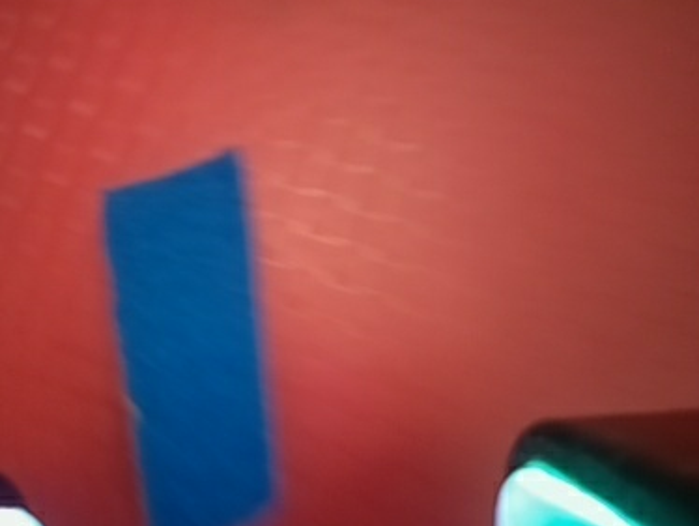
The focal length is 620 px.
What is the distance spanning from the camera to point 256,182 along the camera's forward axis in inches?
5.24

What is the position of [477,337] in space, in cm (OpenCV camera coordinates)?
(2.8, 1.6, 13.6)

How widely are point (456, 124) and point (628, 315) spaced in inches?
2.23

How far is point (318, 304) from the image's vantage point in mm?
132

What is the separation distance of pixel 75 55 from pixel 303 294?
0.07 meters

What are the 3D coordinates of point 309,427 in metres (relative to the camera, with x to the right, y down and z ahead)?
(-0.008, 0.035, 0.129)

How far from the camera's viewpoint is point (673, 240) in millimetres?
144

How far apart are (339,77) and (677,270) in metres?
0.09

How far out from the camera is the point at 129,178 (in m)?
0.13

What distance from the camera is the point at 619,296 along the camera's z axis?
0.462ft

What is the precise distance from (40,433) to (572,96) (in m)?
0.14

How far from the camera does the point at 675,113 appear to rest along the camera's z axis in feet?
0.48

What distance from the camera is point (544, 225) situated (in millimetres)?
140

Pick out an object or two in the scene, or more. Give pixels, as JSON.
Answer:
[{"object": "sponge", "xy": [189, 375]}]

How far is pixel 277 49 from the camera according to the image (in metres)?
0.14
